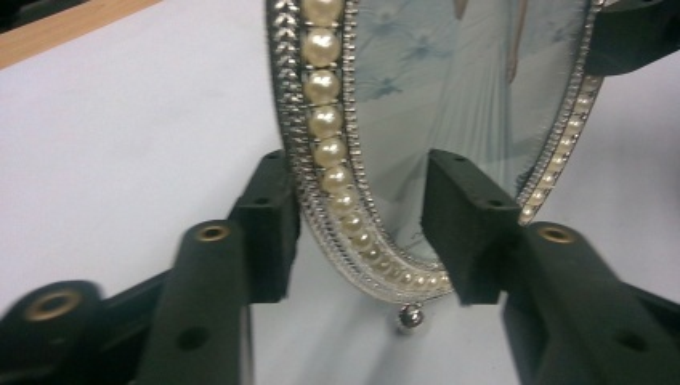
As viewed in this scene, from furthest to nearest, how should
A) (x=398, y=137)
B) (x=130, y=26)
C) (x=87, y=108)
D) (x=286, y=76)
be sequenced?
1. (x=130, y=26)
2. (x=87, y=108)
3. (x=398, y=137)
4. (x=286, y=76)

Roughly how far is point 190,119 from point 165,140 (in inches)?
0.87

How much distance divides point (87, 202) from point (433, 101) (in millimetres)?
173

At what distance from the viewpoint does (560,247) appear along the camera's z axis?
69 mm

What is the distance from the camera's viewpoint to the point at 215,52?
0.898 feet

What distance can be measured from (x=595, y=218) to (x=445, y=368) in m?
0.123

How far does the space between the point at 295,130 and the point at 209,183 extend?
0.125 m

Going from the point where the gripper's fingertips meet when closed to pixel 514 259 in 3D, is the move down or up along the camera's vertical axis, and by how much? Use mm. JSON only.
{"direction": "down", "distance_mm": 19}

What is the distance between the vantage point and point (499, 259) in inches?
3.02

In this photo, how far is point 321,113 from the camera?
76 mm

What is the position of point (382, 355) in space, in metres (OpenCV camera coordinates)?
(0.017, 0.064, 0.136)

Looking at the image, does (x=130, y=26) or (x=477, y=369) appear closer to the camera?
(x=477, y=369)

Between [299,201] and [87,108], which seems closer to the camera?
[299,201]

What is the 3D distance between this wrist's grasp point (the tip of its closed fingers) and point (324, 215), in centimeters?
2.6

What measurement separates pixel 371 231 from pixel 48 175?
7.42 inches

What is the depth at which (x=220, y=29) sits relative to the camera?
0.981 ft

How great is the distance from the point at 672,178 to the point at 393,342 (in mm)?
206

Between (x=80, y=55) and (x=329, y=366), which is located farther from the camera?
(x=80, y=55)

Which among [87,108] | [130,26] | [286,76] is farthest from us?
[130,26]

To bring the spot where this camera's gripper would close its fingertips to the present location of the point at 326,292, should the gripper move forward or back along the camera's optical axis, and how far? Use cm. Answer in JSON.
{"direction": "forward", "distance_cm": 4.4}

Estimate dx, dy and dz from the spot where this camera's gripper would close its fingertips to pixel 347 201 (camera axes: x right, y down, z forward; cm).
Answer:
(-0.3, 0.7, -2.3)

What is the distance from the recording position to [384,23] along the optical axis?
84mm

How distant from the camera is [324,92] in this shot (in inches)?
2.96

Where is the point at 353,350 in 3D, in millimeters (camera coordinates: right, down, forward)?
(5, 62, 137)

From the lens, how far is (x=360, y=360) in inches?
5.31

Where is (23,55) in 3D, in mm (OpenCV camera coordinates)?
(-240, -104, 263)

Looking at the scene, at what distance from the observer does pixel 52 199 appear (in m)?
0.174
